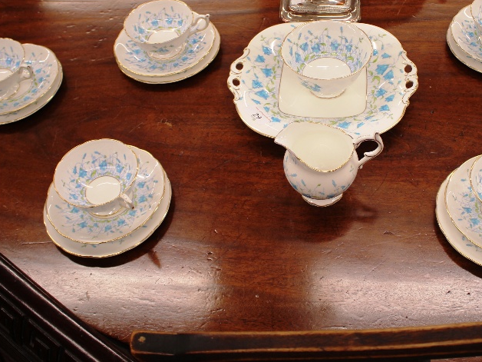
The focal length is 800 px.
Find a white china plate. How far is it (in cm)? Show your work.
Pixel: (268, 74)
Opposite edges: (226, 83), (417, 86)
Size in the image = √((417 - 226)² + (86 - 83)²) = 191 px
True size ≈ 25.1 cm
Depth = focal length · true size / size in the image = 800 · 25.1 / 191 = 105.1 cm
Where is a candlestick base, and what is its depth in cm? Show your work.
Pixel: (320, 5)
Opposite edges: (279, 4), (359, 4)
Size in the image = 359 - 279 = 80 px
True size ≈ 11.8 cm
Depth = focal length · true size / size in the image = 800 · 11.8 / 80 = 118.0 cm
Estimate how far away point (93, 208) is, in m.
0.92
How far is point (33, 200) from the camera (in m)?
0.98
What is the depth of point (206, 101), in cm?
108.1
